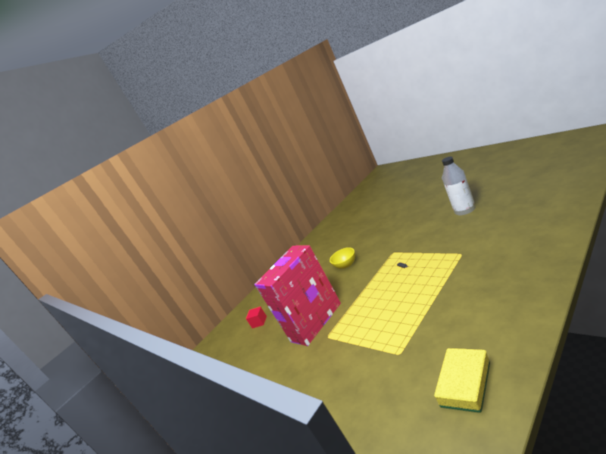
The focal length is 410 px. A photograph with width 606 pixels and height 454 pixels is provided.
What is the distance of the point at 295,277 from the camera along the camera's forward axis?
3.210ft

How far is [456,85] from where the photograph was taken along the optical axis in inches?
57.88

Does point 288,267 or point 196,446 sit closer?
point 196,446

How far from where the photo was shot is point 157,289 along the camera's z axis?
1.169 m

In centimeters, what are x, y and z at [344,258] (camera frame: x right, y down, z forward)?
(12.9, 9.8, 127.0)

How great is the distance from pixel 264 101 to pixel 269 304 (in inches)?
31.37

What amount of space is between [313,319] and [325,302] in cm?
5.7

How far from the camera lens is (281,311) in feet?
3.183

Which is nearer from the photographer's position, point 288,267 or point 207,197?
point 288,267

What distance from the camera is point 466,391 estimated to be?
2.173 ft

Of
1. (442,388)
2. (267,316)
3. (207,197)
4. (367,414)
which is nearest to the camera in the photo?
(442,388)

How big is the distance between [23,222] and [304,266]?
0.671m

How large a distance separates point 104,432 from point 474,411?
1754 millimetres

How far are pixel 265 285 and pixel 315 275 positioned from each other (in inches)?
5.76

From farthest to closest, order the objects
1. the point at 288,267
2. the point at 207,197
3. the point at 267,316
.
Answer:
the point at 207,197
the point at 267,316
the point at 288,267

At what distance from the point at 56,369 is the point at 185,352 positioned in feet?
6.712

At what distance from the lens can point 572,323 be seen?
5.789 feet

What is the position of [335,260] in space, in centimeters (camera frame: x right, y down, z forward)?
(10.0, 10.5, 126.4)

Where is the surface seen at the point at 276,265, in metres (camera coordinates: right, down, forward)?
(-0.067, 0.095, 1.007)

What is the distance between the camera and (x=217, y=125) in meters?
1.323

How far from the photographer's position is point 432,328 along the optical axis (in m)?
0.859

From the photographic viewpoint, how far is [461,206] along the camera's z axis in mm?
1175

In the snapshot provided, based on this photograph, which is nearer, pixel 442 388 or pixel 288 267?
pixel 442 388
